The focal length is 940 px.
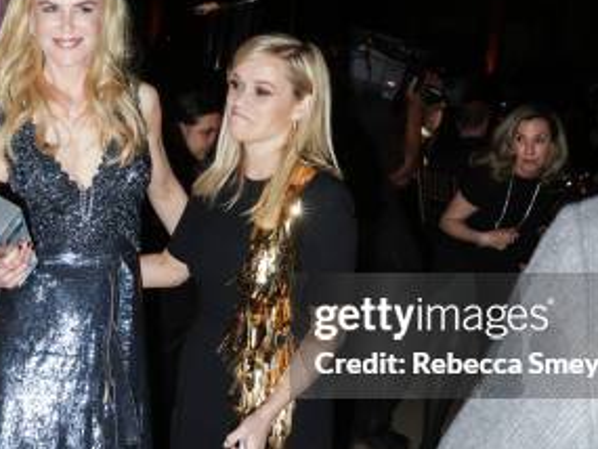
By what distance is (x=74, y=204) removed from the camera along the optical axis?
2.13 meters

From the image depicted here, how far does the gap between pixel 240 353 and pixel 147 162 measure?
0.53 metres

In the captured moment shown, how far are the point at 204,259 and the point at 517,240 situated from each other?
2066 mm

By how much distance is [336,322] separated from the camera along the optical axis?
206 centimetres

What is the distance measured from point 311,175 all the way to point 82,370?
0.69 meters

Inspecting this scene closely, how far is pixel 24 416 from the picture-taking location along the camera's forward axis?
81.8 inches

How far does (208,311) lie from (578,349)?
1.48 meters

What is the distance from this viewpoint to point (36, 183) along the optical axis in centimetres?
211

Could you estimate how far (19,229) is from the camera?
1745mm

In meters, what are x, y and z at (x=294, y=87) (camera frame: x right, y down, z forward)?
(-0.01, -0.32, 2.21)

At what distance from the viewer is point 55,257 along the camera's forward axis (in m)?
2.12

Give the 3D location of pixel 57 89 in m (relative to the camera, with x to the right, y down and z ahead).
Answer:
(-0.59, -0.33, 2.23)

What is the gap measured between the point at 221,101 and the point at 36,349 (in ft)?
5.68

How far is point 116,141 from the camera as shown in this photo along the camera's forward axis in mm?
2215

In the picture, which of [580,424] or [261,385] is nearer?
[580,424]

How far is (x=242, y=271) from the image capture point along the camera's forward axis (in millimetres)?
2114

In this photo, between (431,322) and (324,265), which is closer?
(324,265)

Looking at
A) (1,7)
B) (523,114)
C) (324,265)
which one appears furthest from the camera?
(1,7)

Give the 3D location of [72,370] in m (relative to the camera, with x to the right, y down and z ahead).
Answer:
(-0.52, 0.33, 2.10)

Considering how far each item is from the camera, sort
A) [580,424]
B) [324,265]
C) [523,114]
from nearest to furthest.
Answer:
[580,424] < [324,265] < [523,114]

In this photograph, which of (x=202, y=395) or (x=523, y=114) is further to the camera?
(x=523, y=114)

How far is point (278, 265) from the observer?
2.08 meters

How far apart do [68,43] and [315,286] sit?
812mm
